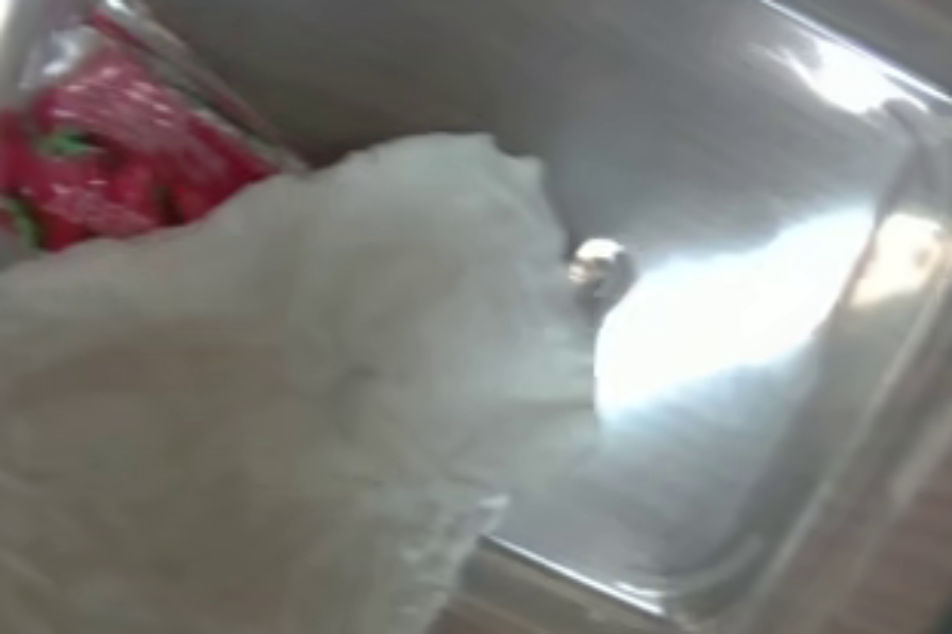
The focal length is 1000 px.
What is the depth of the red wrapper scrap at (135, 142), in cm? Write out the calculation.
Real size: about 6.3 cm
Edge pixels: (34, 248), (204, 71)
Apparent size = sqrt((204 - 34)^2 + (248 - 71)^2) = 245 px
Depth = focal length * real size / apparent size = 1000 * 6.3 / 245 = 25.7 cm
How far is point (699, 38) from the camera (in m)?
0.253
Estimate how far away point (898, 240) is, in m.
0.263
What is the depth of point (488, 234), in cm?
21.4
